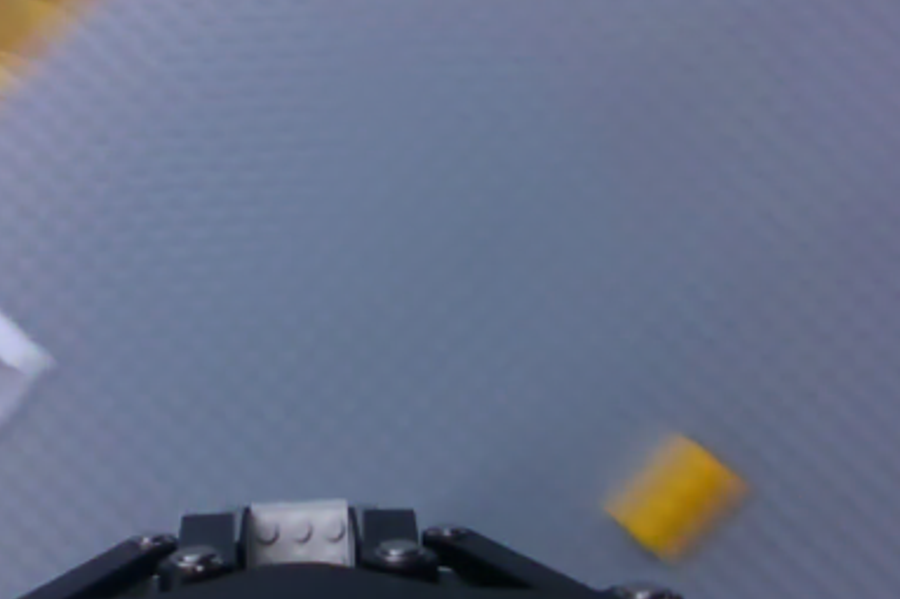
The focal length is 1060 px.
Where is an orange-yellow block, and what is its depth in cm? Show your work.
Position in the image: (677, 499)
Endpoints: (635, 539), (715, 459)
Size in pixels = √((715 - 635)² + (539 - 459)²) = 113 px
True size ≈ 3.3 cm
Distance from the camera = focal length · true size / size in pixels = 1060 · 3.3 / 113 = 31.0 cm
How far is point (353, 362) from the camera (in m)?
0.320
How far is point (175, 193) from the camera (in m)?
0.321
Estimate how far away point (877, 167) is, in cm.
31.8
